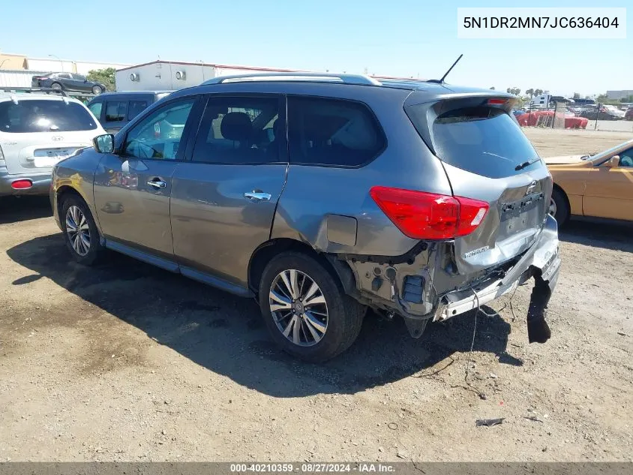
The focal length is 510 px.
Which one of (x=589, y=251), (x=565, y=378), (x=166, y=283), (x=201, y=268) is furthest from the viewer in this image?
(x=589, y=251)

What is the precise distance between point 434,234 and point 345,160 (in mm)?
785

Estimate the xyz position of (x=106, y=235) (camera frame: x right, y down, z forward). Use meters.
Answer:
(-2.14, -0.02, 5.22)

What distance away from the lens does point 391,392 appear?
3362 mm

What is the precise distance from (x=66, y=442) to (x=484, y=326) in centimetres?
316

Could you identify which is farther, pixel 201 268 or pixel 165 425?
pixel 201 268

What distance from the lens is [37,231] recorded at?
7075 mm

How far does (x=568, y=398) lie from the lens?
330 cm

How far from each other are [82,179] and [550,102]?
66.0m

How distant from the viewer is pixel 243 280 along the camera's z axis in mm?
3955

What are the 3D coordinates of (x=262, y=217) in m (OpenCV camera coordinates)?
(-0.38, -0.14, 3.60)

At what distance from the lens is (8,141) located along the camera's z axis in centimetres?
722

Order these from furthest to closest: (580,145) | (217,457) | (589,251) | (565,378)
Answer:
(580,145) > (589,251) > (565,378) > (217,457)

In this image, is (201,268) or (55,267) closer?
(201,268)

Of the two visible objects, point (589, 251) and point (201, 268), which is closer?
point (201, 268)

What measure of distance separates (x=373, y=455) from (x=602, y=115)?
5586 cm

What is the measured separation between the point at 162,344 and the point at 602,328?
3599 millimetres

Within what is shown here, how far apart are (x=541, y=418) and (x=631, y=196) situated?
4.78 m

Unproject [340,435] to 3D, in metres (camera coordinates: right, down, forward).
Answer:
(0.14, 1.14, 2.94)

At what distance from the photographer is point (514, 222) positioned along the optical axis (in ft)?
11.4

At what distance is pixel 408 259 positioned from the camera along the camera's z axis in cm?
301

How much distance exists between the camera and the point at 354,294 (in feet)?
10.8

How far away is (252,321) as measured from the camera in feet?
14.3
